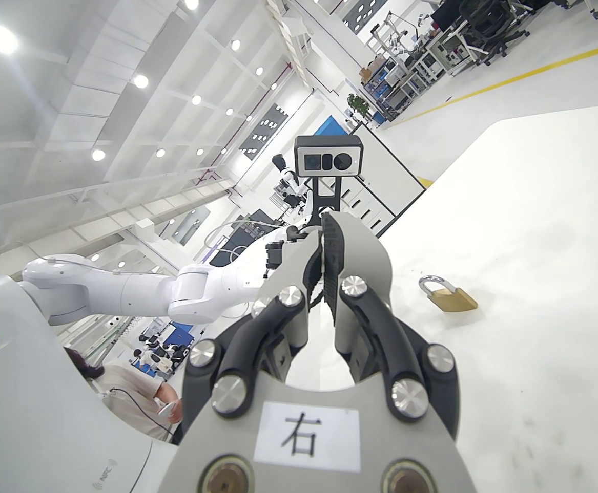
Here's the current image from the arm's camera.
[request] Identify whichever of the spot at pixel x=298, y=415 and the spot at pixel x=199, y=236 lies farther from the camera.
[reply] Probably the spot at pixel x=199, y=236.
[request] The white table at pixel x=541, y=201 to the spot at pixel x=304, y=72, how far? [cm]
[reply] That's roughly 736.2cm.
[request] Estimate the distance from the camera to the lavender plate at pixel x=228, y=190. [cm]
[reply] The camera can't see the lavender plate from here.
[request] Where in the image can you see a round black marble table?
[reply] I don't see the round black marble table anywhere in the frame.
